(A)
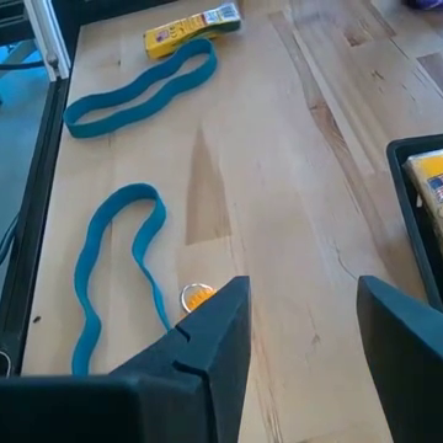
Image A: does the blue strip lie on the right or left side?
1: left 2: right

1: left

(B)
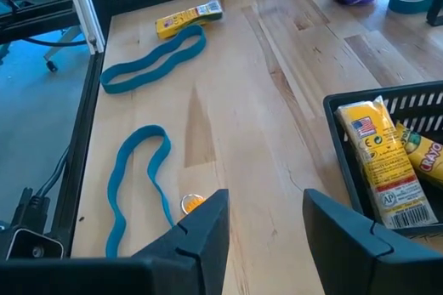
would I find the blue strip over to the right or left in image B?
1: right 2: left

2: left

